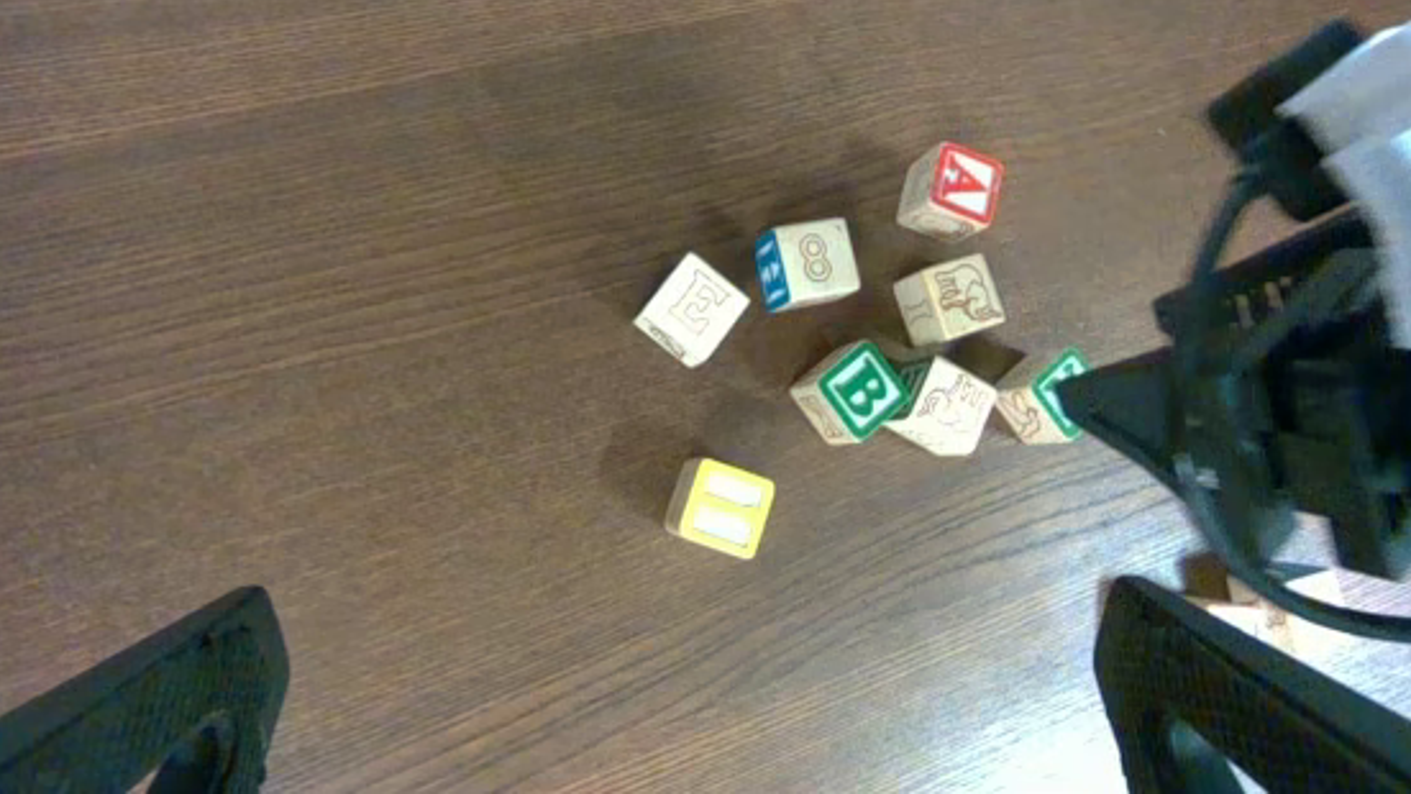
With the camera turned upside down around its lens axis, which side of the yellow-faced cube located at (720, 505) would the red-and-white cube located at (953, 188) be on, left or right?
[A] left [B] right
=> A
To help a person at the camera spot the red-and-white cube located at (953, 188), should I tell them it's left or right of the yellow-faced cube located at (720, 505)?
[A] right [B] left
=> A
